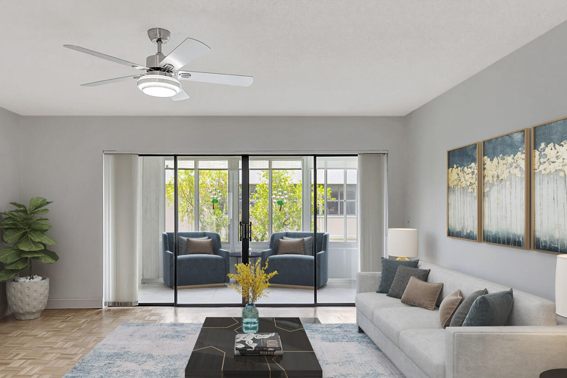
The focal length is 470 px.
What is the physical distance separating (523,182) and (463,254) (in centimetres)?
128

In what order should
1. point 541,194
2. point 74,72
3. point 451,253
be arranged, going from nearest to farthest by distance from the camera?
1. point 541,194
2. point 74,72
3. point 451,253

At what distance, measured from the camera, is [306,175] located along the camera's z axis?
21.6 feet

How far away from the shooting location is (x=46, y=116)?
20.2ft

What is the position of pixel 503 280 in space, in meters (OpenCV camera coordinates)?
(1.80, 0.75, 3.98)

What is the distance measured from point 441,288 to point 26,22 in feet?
13.2

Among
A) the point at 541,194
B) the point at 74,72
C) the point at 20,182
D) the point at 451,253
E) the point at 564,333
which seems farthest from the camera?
the point at 20,182

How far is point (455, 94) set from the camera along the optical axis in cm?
496

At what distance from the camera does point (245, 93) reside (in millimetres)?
5035

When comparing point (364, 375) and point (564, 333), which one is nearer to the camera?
point (564, 333)

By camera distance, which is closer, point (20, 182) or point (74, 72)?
point (74, 72)

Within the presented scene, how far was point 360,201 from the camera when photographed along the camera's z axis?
21.7ft

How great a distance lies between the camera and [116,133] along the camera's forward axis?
625cm

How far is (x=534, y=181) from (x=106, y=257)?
17.0ft

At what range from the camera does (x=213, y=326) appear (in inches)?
165

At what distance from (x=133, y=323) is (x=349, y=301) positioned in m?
2.97

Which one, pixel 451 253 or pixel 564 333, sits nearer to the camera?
pixel 564 333

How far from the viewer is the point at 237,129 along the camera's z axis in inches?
250

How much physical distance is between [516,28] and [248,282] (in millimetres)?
2749

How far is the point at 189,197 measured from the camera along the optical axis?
6494mm

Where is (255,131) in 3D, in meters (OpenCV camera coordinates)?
(-0.40, -0.78, 6.37)

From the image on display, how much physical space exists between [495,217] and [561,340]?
4.57 feet

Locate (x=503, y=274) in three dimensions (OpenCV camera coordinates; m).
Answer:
(1.80, 0.71, 3.98)
